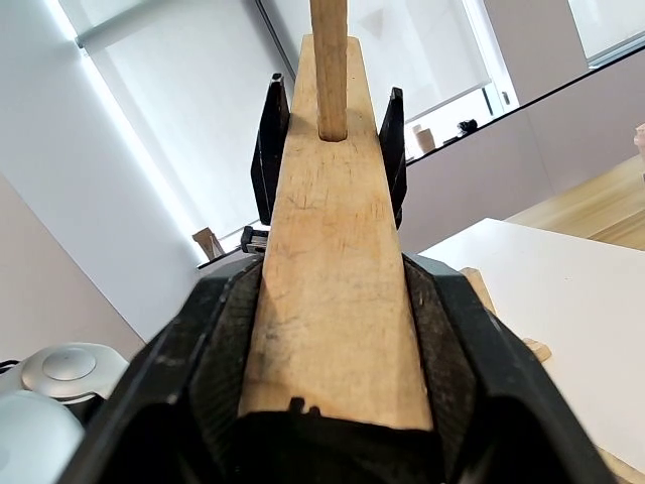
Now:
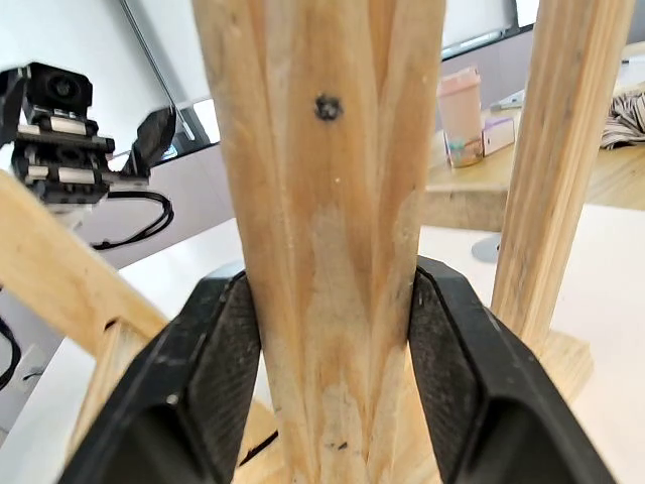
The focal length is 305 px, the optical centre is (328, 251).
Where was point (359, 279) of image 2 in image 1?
moved
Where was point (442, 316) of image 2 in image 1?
on the gripper
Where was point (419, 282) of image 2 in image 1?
on the gripper
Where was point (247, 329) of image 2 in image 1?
on the gripper
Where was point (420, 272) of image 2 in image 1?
on the gripper
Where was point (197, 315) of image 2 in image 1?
on the gripper
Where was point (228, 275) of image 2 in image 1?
on the gripper
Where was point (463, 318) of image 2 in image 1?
on the gripper
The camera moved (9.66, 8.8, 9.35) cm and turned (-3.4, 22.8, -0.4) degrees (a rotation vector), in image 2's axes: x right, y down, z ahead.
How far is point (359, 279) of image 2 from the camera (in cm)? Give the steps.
In image 1: it moved, so can't triangulate
Depth by eye ≈ 7.2 cm
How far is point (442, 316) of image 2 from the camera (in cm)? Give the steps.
In image 1: it moves with the camera, so can't triangulate
Depth by eye ≈ 6.4 cm
